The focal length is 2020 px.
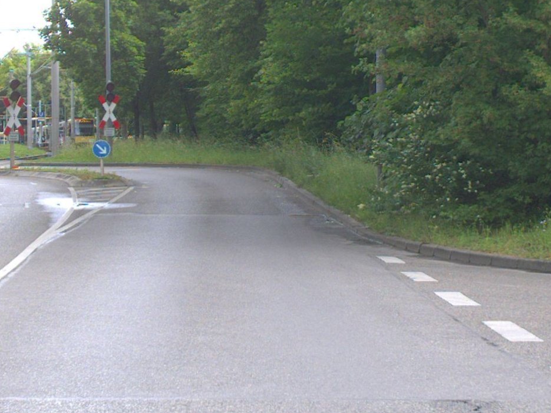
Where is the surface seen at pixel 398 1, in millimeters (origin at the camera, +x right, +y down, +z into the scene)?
(1848, -3073, 30454)

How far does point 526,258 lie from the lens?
23029 mm

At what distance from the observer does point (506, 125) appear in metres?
27.4

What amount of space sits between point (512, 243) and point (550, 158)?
160 cm

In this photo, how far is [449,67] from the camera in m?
31.4

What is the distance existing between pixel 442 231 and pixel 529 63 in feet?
7.86

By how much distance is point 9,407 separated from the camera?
10.8m

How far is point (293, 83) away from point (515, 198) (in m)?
27.7

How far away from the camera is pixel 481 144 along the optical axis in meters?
25.6

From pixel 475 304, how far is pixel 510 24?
806cm

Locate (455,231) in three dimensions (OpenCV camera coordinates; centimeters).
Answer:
(232, 32, 2613)

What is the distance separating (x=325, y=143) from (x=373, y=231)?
63.8ft

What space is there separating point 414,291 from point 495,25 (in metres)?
8.12

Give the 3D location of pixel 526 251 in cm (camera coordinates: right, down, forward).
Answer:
(293, 52, 2370)

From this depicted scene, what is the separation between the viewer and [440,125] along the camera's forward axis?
26754mm

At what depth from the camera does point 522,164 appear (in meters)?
26.1

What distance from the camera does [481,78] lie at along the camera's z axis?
26.5m

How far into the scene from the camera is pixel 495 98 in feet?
85.8
